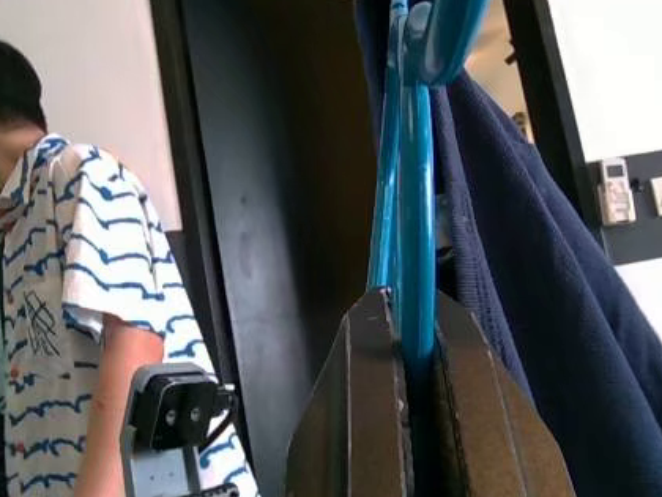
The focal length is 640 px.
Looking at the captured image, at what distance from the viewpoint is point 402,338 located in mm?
82

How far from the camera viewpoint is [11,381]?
92.7 cm

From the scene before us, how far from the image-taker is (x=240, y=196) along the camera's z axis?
128.3cm

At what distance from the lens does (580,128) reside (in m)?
1.26

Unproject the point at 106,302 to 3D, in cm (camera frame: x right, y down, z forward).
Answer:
(-28.6, 6.8, 82.3)

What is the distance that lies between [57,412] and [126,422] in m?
0.58

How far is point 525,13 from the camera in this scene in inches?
50.92

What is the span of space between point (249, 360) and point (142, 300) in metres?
0.40

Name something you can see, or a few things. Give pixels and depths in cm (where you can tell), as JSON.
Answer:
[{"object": "person", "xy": [70, 297], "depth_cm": 81.2}, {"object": "blue hanger", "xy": [418, 234]}]

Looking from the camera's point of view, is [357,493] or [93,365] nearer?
[357,493]

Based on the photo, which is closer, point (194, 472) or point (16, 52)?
point (194, 472)

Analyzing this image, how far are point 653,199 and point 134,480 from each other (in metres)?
1.21

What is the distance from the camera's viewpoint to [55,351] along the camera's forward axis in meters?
0.87

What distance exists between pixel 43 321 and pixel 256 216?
494mm

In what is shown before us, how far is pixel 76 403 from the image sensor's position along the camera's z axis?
33.67 inches

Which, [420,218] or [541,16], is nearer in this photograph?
[420,218]

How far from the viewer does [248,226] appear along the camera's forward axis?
4.163ft

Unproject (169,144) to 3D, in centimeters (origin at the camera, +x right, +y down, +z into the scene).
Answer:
(-31.2, -20.2, 123.6)
